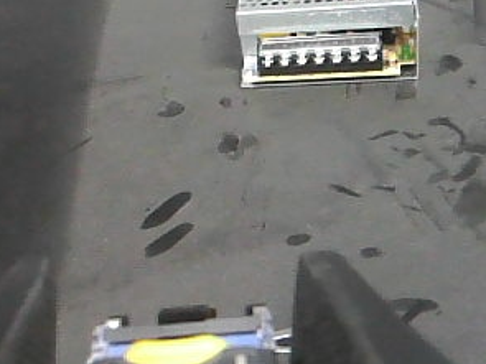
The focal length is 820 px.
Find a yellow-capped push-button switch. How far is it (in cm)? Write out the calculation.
Pixel: (178, 354)
Endpoints: (125, 358), (222, 350)
Span in the image = √((222 − 125)² + (358 − 350)²) = 97 px
Real span ≈ 1.3 cm
Depth = focal length × real span ÷ span in the image = 820 × 1.3 ÷ 97 = 11.0 cm
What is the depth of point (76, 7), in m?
0.586
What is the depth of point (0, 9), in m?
0.603
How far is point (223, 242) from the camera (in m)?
0.369
